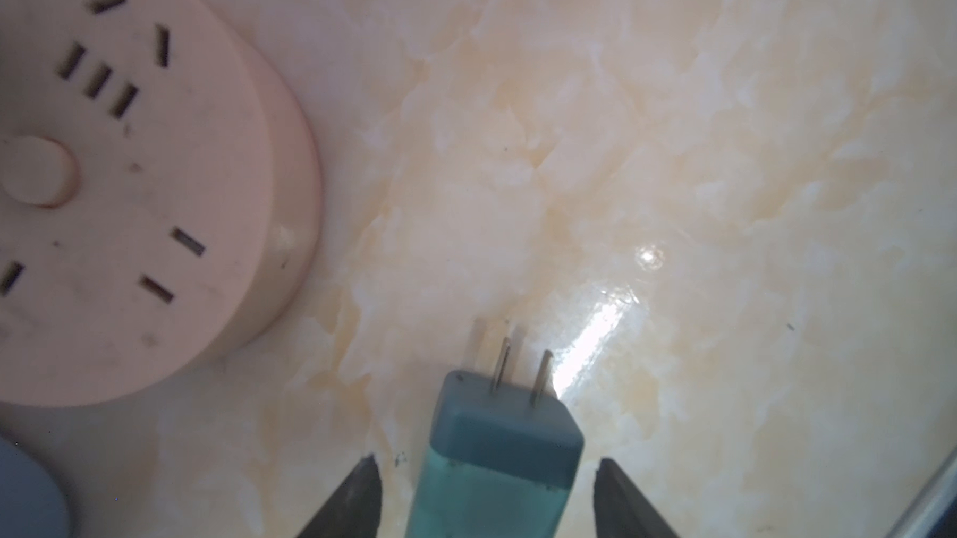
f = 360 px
Sweeping your gaze from the left side of the picture, which of the plug or the socket would you notice later?
=> the plug
If you sort the plug and the socket by x ascending, which is at index 0, the plug or the socket?
=> the socket
